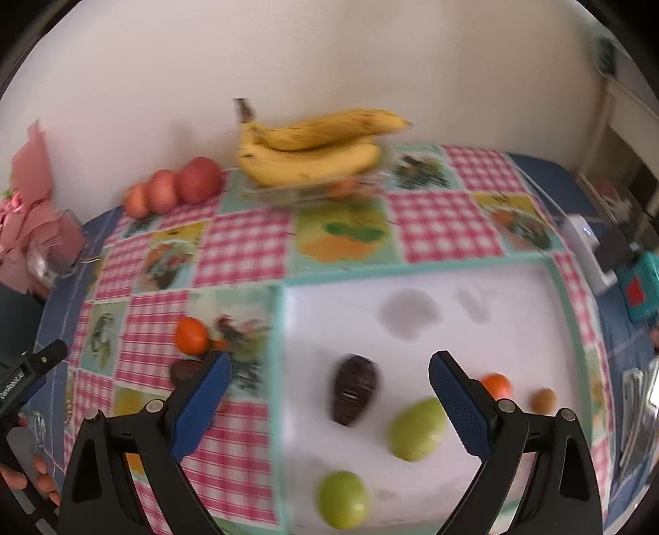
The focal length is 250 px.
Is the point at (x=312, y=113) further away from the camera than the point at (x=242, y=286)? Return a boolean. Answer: true
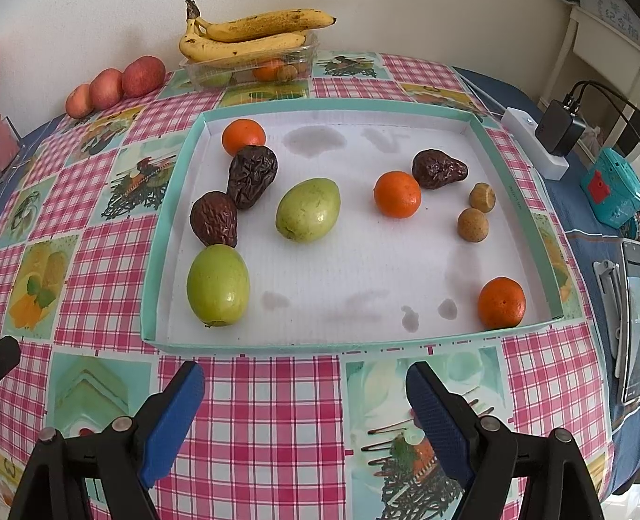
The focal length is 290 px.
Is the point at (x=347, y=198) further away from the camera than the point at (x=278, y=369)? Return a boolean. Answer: true
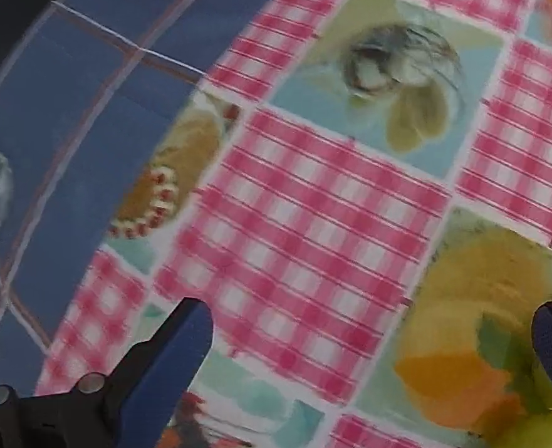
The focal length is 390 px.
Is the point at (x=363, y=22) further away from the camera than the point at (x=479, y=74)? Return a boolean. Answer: true
